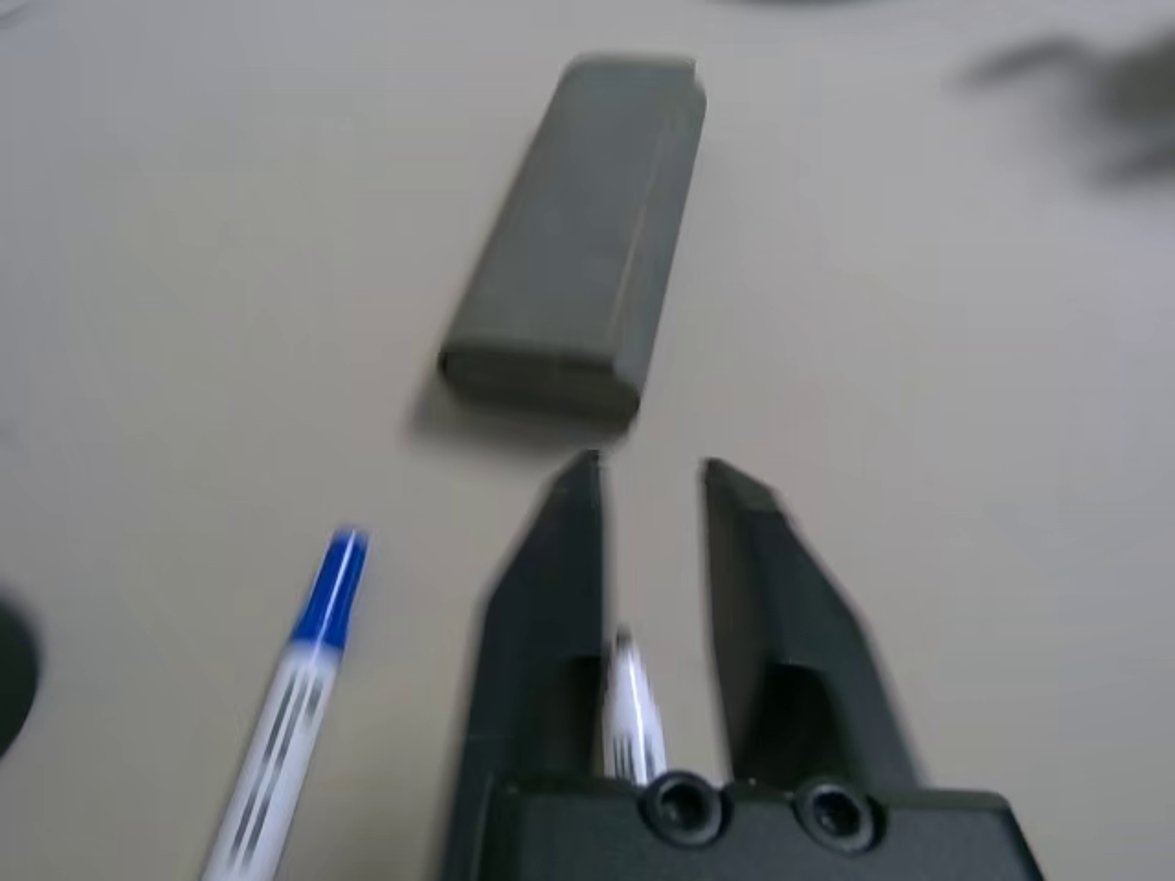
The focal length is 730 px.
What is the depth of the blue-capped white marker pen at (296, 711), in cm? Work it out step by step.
Real size ≈ 1.5 cm
Edges: (265, 701), (321, 719)
Apparent size = √((321 − 265)² + (719 − 701)²) = 59 px
Depth = focal length × real size ÷ apparent size = 730 × 1.5 ÷ 59 = 18.6 cm
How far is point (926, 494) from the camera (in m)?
0.201
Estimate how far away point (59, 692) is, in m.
0.182
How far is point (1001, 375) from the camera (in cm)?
22.4
